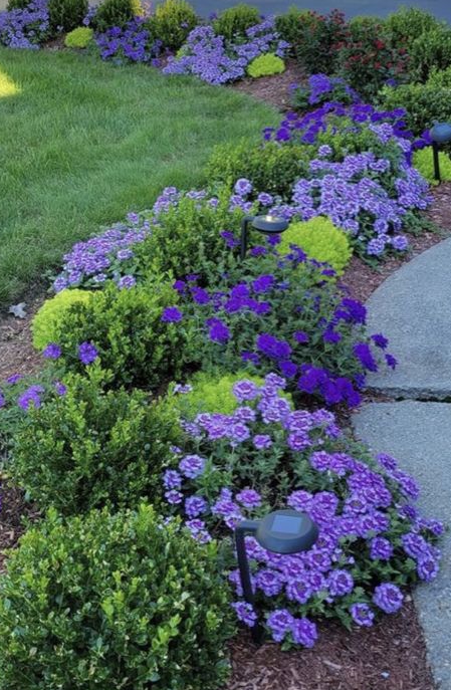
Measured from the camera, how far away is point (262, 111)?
21.6 feet

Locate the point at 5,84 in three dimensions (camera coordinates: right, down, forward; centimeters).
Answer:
(-207, -245, 739)

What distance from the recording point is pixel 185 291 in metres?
3.91

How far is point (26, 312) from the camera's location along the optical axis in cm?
423

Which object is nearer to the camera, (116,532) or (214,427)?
(116,532)

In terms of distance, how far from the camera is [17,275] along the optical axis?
14.5 feet

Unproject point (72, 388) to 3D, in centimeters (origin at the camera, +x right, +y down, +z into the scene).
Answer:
(-55, 16, 283)

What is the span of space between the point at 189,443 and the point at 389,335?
108 cm

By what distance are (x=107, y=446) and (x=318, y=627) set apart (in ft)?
2.91

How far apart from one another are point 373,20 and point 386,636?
612 centimetres

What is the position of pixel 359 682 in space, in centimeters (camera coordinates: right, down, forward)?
(38, 95, 221)

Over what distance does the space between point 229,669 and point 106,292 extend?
1926 mm

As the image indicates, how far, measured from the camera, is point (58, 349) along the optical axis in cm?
330

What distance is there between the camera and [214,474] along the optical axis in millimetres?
2667

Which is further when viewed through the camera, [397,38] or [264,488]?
[397,38]

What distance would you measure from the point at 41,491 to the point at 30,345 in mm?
1400

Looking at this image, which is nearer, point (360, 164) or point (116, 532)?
point (116, 532)

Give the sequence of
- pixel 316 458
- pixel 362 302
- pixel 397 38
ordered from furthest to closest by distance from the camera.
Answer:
pixel 397 38
pixel 362 302
pixel 316 458

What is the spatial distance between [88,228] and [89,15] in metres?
5.00

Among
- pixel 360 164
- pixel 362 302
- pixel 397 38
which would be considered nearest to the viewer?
pixel 362 302

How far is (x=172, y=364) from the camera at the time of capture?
11.4ft

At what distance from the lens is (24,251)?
4.59 meters

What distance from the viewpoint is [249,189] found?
4.65 metres
